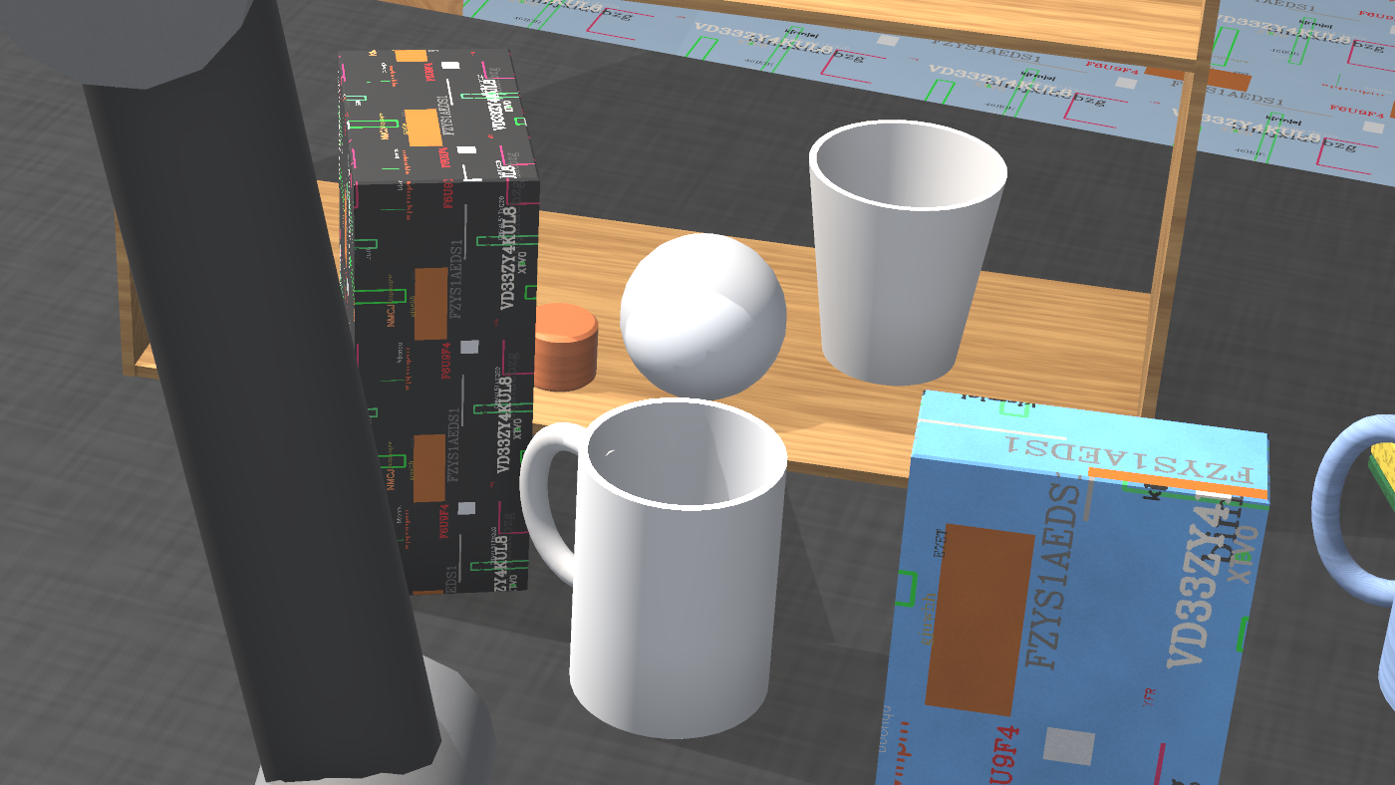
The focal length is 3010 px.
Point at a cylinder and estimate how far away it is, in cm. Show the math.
Position in the image: (565, 347)
Edge pixels: (564, 391), (568, 304)
Size in pixels = sqrt((568 - 564)^2 + (391 - 304)^2) = 87 px
Physical size ≈ 3.6 cm
Distance from the camera = focal length * physical size / size in pixels = 3010 * 3.6 / 87 = 124.6 cm
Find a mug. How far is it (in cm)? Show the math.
Position in the image: (667, 566)
Edge pixels: (631, 732), (659, 399)
Size in pixels = sqrt((659 - 631)^2 + (732 - 399)^2) = 334 px
Physical size ≈ 11.5 cm
Distance from the camera = focal length * physical size / size in pixels = 3010 * 11.5 / 334 = 103.6 cm
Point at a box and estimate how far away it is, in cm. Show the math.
Position in the image: (442, 301)
Edge pixels: (438, 50), (442, 593)
Size in pixels = sqrt((442 - 438)^2 + (593 - 50)^2) = 543 px
Physical size ≈ 19.6 cm
Distance from the camera = focal length * physical size / size in pixels = 3010 * 19.6 / 543 = 108.6 cm
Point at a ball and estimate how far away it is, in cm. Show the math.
Position in the image: (702, 317)
Edge pixels: (621, 309), (785, 323)
Size in pixels = sqrt((785 - 621)^2 + (323 - 309)^2) = 165 px
Physical size ≈ 6.5 cm
Distance from the camera = focal length * physical size / size in pixels = 3010 * 6.5 / 165 = 118.6 cm
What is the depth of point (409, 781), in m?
0.798
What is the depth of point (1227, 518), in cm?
85.3
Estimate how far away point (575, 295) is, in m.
1.276
